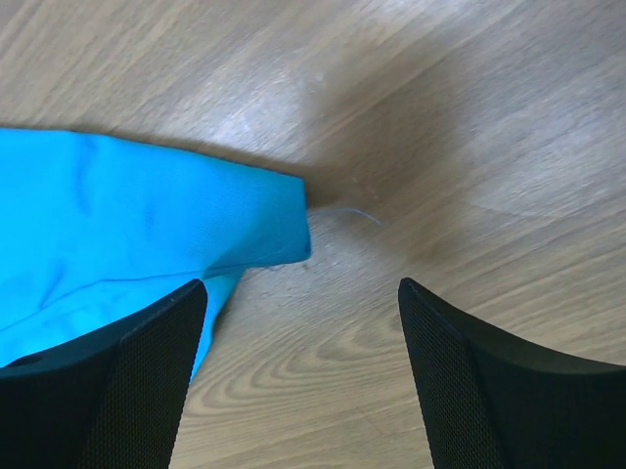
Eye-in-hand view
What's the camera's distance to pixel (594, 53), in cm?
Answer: 11.9
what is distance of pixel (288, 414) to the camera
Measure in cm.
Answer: 21.7
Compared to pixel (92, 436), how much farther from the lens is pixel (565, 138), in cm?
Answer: 5.7
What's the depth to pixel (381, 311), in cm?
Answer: 17.5
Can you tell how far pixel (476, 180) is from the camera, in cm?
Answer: 14.2
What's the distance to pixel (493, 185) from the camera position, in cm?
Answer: 14.1
